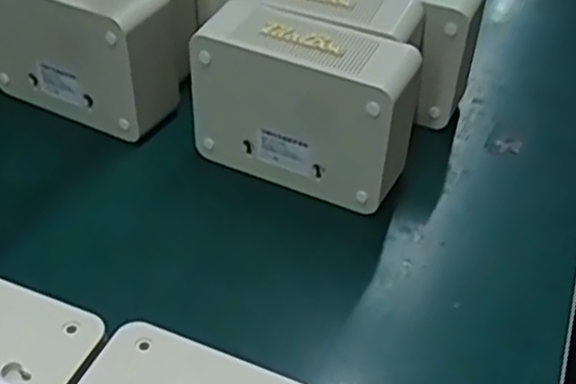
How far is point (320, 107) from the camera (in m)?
0.480
